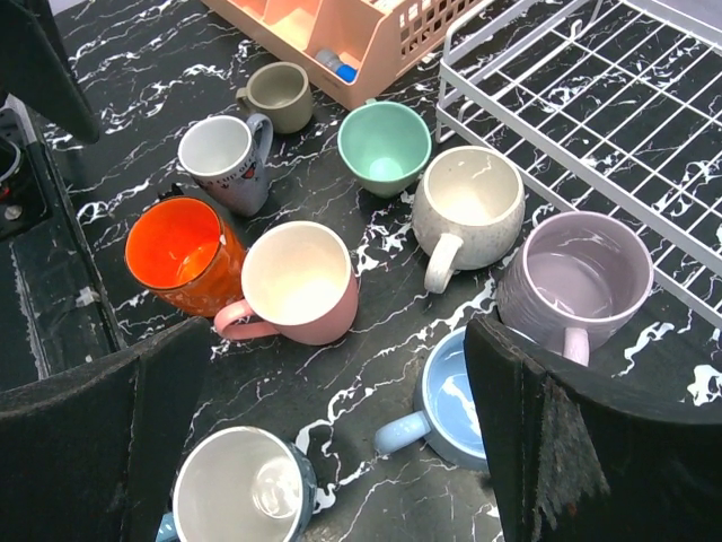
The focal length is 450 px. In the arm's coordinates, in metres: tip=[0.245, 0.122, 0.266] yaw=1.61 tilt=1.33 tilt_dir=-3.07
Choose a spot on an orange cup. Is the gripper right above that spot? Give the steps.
Orange cup: pixel (184, 253)
Where the gripper would land: (381, 423)
Gap right in the image: about -0.187 m
Gap up in the image: about 0.158 m
Image right, in the arm's axes = (cos(yaw), sin(yaw)) = (cos(1.61), sin(1.61)) = (-0.039, 0.999)
Image up, in the arm's axes = (-sin(yaw), cos(yaw)) = (-0.999, -0.039)
Move = gap right * image right + gap up * image up = -0.187 * (-0.039, 0.999) + 0.158 * (-0.999, -0.039) = (-0.151, -0.193) m
New position = tip + move = (0.245, 0.122) + (-0.151, -0.193) = (0.094, -0.071) m
Length of the move = sqrt((-0.151)^2 + (-0.193)^2) = 0.245 m
Lined up (within 0.02 m)? 0.245 >= 0.02, so no
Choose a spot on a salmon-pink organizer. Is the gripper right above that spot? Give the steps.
Salmon-pink organizer: pixel (379, 36)
Where the gripper would land: (381, 423)
Gap right in the image: about 0.013 m
Gap up in the image: about 0.367 m
Image right, in the arm's axes = (cos(yaw), sin(yaw)) = (cos(1.61), sin(1.61)) = (-0.039, 0.999)
Image up, in the arm's axes = (-sin(yaw), cos(yaw)) = (-0.999, -0.039)
Move = gap right * image right + gap up * image up = 0.013 * (-0.039, 0.999) + 0.367 * (-0.999, -0.039) = (-0.367, -0.001) m
New position = tip + move = (0.245, 0.122) + (-0.367, -0.001) = (-0.122, 0.121) m
Length of the move = sqrt((-0.367)^2 + (-0.001)^2) = 0.367 m
Lined up (within 0.02 m)? 0.367 >= 0.02, so no
